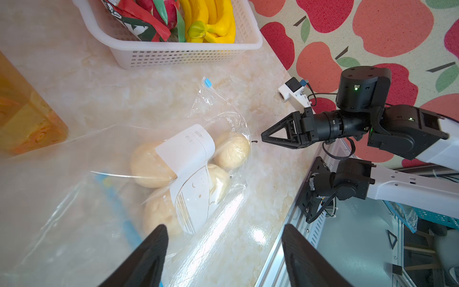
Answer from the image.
Operator: The white label @ (186,148) is to the right of the end effector, true?
Robot: no
Operator: Project the fingertip-to-white label @ (186,148) vector onto the approach axis: how long is it in centimeters? No need to be exact. Tell me briefly.
Robot: 11 cm in the pointing direction.
